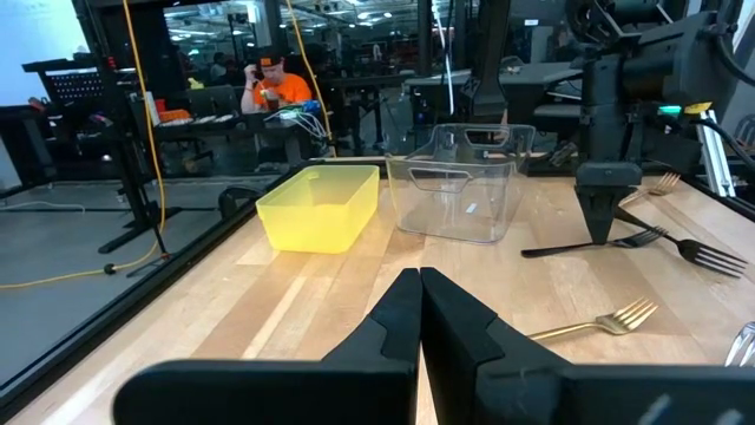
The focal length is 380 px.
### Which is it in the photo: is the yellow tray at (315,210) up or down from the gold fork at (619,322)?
up

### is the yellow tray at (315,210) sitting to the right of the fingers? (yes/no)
no

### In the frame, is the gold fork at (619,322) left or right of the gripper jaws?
right

